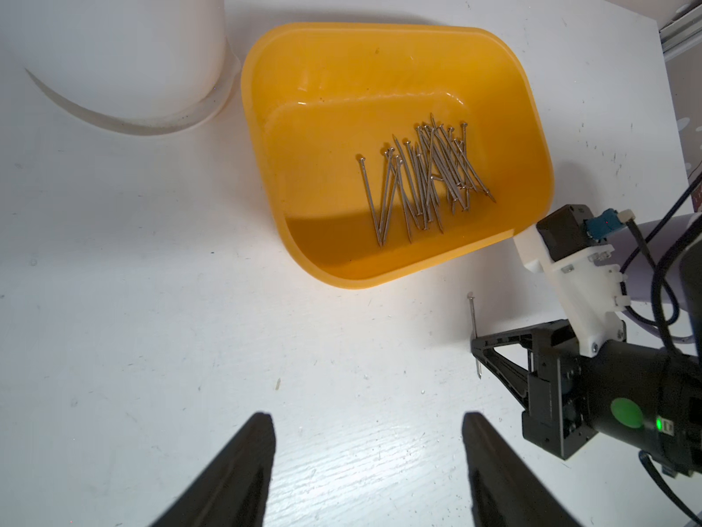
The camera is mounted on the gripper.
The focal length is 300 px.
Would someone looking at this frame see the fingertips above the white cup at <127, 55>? no
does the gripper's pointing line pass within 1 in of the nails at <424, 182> no
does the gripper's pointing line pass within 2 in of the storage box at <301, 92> no
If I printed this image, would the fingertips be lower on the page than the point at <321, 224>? yes
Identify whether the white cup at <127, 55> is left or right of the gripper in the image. left
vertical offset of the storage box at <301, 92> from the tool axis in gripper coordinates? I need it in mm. up by 92 mm
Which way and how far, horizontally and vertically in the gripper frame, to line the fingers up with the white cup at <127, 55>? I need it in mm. left by 107 mm, then up by 104 mm
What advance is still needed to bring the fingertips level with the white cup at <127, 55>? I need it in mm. roughly 90 mm
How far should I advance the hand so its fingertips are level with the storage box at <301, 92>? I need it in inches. roughly 8.1 in
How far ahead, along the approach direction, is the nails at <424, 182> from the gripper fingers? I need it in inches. roughly 8.7 in
